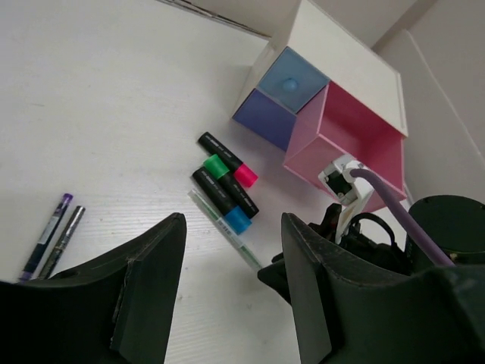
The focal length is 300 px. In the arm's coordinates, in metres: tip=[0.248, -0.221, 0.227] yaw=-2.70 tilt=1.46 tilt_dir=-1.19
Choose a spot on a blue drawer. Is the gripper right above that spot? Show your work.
Blue drawer: pixel (290, 80)
Where the gripper would land: (137, 297)
Error right in the picture: about 0.128 m
Error up in the picture: about 0.275 m
Picture right, in the arm's axes = (cos(yaw), sin(yaw)) = (cos(-2.70), sin(-2.70)) = (-0.904, -0.427)
Picture up, in the arm's axes = (-sin(yaw), cos(yaw)) = (0.427, -0.904)
Move = error right * picture right + error up * picture up = 0.128 * (-0.904, -0.427) + 0.275 * (0.427, -0.904) = (0.002, -0.303) m
Target = tip + move = (0.248, -0.221) + (0.002, -0.303) = (0.250, -0.524) m
Length of the move = sqrt(0.002^2 + (-0.303)^2) = 0.303 m
Lined up (within 0.02 m)? 0.303 >= 0.02, so no
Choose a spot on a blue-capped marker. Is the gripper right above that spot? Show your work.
Blue-capped marker: pixel (220, 200)
Where the gripper would land: (137, 297)
Error right in the picture: about 0.083 m
Error up in the picture: about 0.130 m
Picture right, in the arm's axes = (cos(yaw), sin(yaw)) = (cos(-2.70), sin(-2.70)) = (-0.904, -0.427)
Picture up, in the arm's axes = (-sin(yaw), cos(yaw)) = (0.427, -0.904)
Move = error right * picture right + error up * picture up = 0.083 * (-0.904, -0.427) + 0.130 * (0.427, -0.904) = (-0.020, -0.153) m
Target = tip + move = (0.248, -0.221) + (-0.020, -0.153) = (0.228, -0.374) m
Length of the move = sqrt((-0.020)^2 + (-0.153)^2) = 0.154 m
Lined up (within 0.02 m)? 0.154 >= 0.02, so no
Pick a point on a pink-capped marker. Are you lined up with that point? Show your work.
Pink-capped marker: pixel (227, 160)
Where the gripper would land: (137, 297)
Error right in the picture: about 0.090 m
Error up in the picture: about 0.198 m
Picture right, in the arm's axes = (cos(yaw), sin(yaw)) = (cos(-2.70), sin(-2.70)) = (-0.904, -0.427)
Picture up, in the arm's axes = (-sin(yaw), cos(yaw)) = (0.427, -0.904)
Move = error right * picture right + error up * picture up = 0.090 * (-0.904, -0.427) + 0.198 * (0.427, -0.904) = (0.003, -0.217) m
Target = tip + move = (0.248, -0.221) + (0.003, -0.217) = (0.251, -0.438) m
Length of the move = sqrt(0.003^2 + (-0.217)^2) = 0.217 m
Lined up (within 0.02 m)? 0.217 >= 0.02, so no
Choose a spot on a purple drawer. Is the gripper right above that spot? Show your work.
Purple drawer: pixel (265, 117)
Where the gripper would land: (137, 297)
Error right in the picture: about 0.139 m
Error up in the picture: about 0.280 m
Picture right, in the arm's axes = (cos(yaw), sin(yaw)) = (cos(-2.70), sin(-2.70)) = (-0.904, -0.427)
Picture up, in the arm's axes = (-sin(yaw), cos(yaw)) = (0.427, -0.904)
Move = error right * picture right + error up * picture up = 0.139 * (-0.904, -0.427) + 0.280 * (0.427, -0.904) = (-0.006, -0.312) m
Target = tip + move = (0.248, -0.221) + (-0.006, -0.312) = (0.242, -0.533) m
Length of the move = sqrt((-0.006)^2 + (-0.312)^2) = 0.312 m
Lined up (within 0.02 m)? 0.312 >= 0.02, so no
